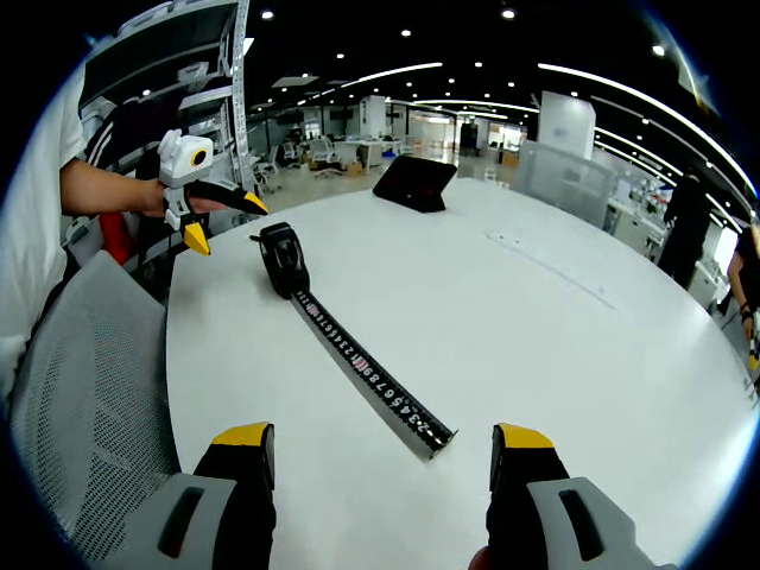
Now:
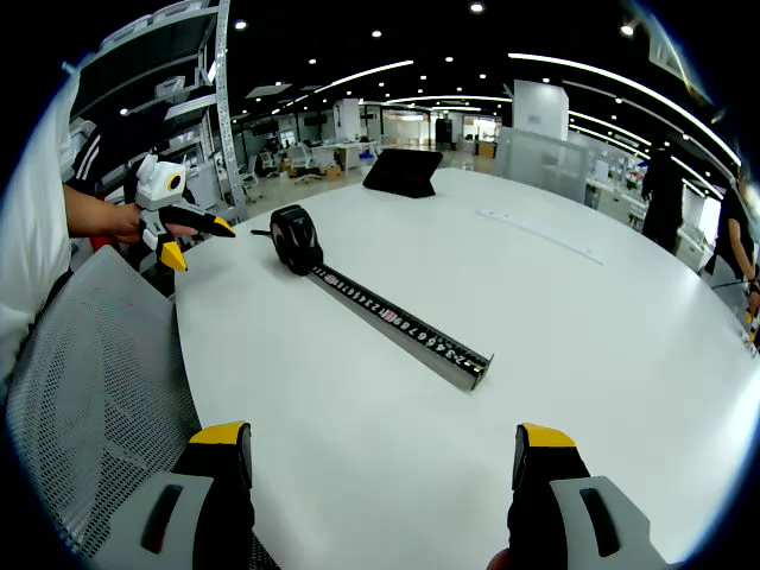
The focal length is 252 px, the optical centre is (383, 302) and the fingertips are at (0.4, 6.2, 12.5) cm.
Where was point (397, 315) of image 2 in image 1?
[368, 364]
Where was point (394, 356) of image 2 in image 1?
[360, 407]
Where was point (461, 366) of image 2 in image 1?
[422, 435]
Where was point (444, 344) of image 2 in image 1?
[410, 407]
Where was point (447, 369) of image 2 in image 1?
[408, 434]
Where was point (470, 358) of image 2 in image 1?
[434, 426]
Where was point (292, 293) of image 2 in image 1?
[274, 318]
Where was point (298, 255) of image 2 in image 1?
[282, 279]
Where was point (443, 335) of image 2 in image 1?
[410, 396]
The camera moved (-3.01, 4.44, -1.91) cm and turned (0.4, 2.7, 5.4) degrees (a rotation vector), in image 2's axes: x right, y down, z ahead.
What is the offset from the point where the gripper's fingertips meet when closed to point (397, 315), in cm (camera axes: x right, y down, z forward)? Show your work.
In image 1: (368, 364)
Lens distortion: small
Corrected for the turn = (368, 364) rotated by (-0.4, -2.7, -5.4) degrees = (362, 368)
Disparity in y = 368 - 315 = 53 px
Pixels from centre = 368 - 302 = 66 px
Depth = (focal length * move down - pixels from centre * move ahead) / disparity = (252 * 4.44 - 66 * (-1.91)) / 53 = (1118.88 - (-126.06)) / 53 = 1244.94 / 53 = 23.5 cm
Right of the camera = (x - centre x) * depth / focal length = (397 - 383) * 23.5 / 252 = 1.3 cm
Down from the camera = (y - centre y) * depth / focal length = (315 - 302) * 23.5 / 252 = 1.2 cm
Offset = (right, down, depth) - fingertips = (1.3, 1.2, 23.5) - (0.4, 6.2, 12.5) = (0.9, -5.0, 11.0) cm
Between the fingers? no
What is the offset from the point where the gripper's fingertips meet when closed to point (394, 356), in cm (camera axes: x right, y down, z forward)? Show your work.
In image 1: (360, 407)
Lens distortion: too large to triangulate
Depth ≈ 20.3 cm
Right of the camera ≈ 0.9 cm
Down from the camera ≈ 4.5 cm
Offset = (right, down, depth) - fingertips = (0.9, 4.5, 20.3) - (0.4, 6.2, 12.5) = (0.5, -1.7, 7.8) cm
Between the fingers? no
